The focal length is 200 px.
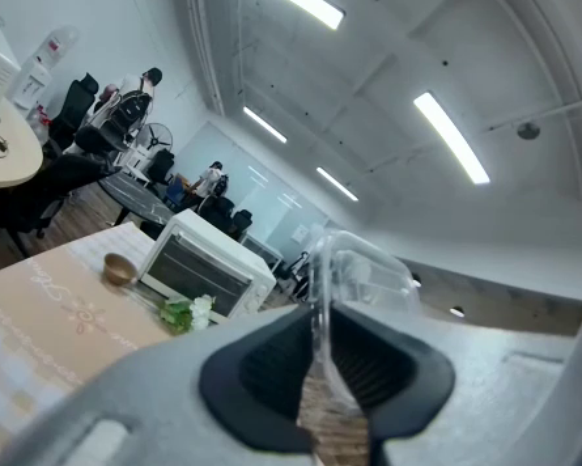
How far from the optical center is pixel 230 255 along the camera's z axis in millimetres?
668

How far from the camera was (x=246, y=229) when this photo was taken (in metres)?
4.769

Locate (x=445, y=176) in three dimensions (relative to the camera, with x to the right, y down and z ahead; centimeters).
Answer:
(295.1, -103.0, 301.5)

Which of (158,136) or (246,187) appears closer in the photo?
(158,136)

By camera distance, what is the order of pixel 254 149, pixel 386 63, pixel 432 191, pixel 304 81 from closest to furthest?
pixel 386 63
pixel 304 81
pixel 432 191
pixel 254 149

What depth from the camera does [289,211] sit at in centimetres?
524.8

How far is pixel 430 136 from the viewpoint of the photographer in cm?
247.6

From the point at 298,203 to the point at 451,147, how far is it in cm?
407.4

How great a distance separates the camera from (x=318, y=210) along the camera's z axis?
5420 mm

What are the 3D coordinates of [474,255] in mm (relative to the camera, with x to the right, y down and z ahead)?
(2984, 478, 2491)

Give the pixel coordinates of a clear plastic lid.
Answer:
(359,266)

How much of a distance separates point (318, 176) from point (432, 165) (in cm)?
304.3

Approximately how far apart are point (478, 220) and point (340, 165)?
11.686 ft

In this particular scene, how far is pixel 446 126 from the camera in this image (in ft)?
4.328

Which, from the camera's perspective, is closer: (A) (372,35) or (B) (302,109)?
(A) (372,35)

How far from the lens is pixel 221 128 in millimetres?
4738

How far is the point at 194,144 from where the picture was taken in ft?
15.144

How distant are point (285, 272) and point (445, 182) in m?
4.054
